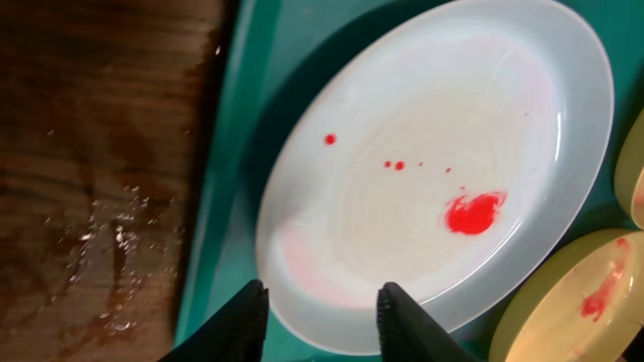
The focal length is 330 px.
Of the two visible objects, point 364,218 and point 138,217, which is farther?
point 364,218

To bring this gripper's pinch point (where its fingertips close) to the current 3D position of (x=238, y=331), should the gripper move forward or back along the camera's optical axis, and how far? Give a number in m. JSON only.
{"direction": "back", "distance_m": 0.029}

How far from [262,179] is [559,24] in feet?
0.434

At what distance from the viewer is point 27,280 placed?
12.4 centimetres

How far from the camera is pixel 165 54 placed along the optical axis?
0.105 meters

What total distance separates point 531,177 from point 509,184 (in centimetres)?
1.5

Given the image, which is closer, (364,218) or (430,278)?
(364,218)

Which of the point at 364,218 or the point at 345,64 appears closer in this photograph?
the point at 345,64

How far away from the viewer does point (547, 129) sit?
6.73 inches

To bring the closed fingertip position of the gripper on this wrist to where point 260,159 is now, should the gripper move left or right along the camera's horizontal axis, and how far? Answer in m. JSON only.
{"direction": "left", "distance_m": 0.024}

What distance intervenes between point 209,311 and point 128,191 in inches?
2.85

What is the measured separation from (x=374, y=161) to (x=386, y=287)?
69 millimetres

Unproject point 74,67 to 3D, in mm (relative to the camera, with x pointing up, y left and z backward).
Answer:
(35, 76, -99)

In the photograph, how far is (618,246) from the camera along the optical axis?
0.884 feet

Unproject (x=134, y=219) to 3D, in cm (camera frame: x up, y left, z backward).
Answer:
(-1.5, 7.4, -12.7)

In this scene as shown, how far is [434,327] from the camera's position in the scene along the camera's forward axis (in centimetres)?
6.7

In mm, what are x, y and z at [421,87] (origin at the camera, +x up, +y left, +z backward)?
(39, -41, -135)

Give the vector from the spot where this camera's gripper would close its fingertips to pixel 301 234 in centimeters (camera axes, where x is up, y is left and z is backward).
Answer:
(0.9, 0.9, -5.7)

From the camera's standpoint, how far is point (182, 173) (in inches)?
4.92

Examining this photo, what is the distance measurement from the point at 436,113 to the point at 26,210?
0.162m

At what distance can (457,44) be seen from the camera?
12.7 cm

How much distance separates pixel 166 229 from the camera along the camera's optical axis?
0.438ft

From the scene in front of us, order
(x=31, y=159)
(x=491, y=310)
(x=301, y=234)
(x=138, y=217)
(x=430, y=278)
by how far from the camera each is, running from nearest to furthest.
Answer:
(x=31, y=159) → (x=138, y=217) → (x=301, y=234) → (x=430, y=278) → (x=491, y=310)

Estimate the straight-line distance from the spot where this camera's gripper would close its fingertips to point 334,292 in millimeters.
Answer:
87

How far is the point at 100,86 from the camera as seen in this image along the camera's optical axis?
0.338 ft

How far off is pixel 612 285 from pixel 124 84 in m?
0.401

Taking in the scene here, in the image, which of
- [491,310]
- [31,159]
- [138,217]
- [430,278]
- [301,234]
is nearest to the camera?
[31,159]
